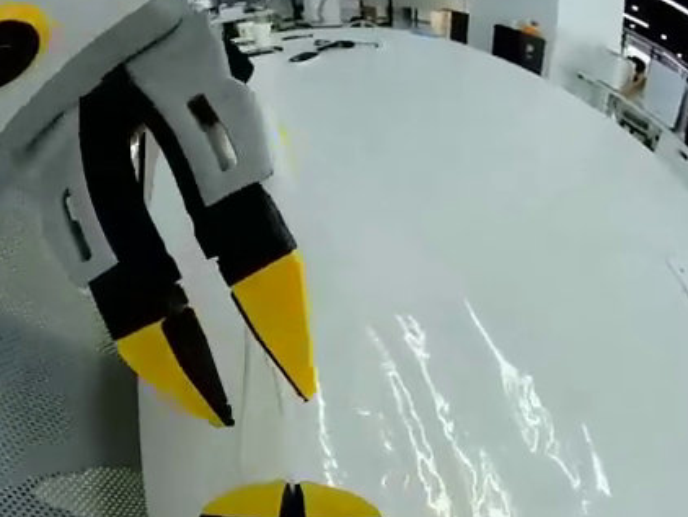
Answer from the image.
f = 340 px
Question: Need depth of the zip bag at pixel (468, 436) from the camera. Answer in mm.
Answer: 166 mm

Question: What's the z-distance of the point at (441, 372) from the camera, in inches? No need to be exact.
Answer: 8 in

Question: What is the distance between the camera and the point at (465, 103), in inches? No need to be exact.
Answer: 22 in

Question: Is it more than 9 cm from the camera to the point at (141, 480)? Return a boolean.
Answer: true

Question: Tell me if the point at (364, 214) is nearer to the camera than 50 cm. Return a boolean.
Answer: true

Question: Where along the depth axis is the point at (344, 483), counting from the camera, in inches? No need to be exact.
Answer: 6 in

